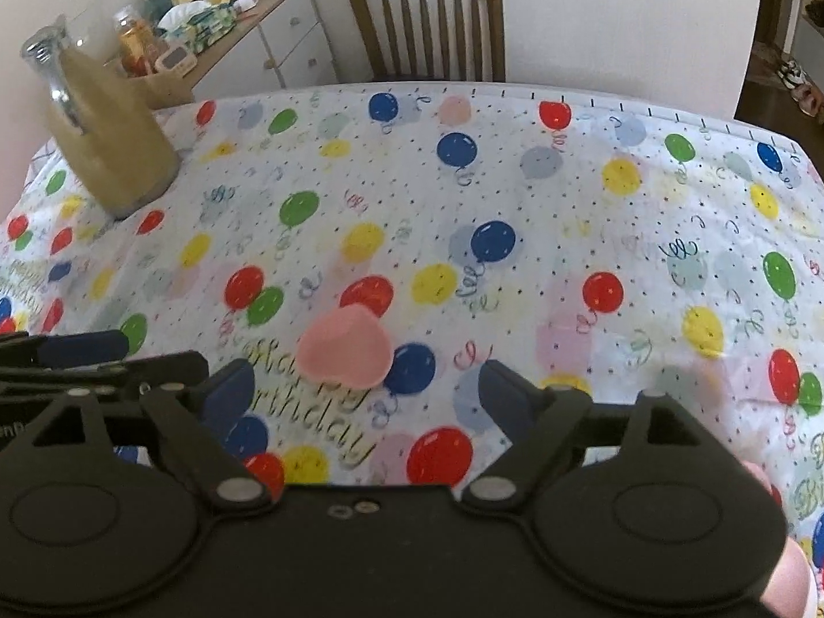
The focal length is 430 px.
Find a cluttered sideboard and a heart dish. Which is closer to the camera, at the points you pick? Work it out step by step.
Cluttered sideboard: pixel (239, 24), depth ≈ 86.0 cm
Heart dish: pixel (346, 348), depth ≈ 32.1 cm
Compare the depths: 32.1 < 86.0
Closer to the camera: heart dish
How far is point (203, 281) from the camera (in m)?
0.42
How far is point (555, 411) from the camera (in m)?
0.08
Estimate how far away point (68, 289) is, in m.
0.47
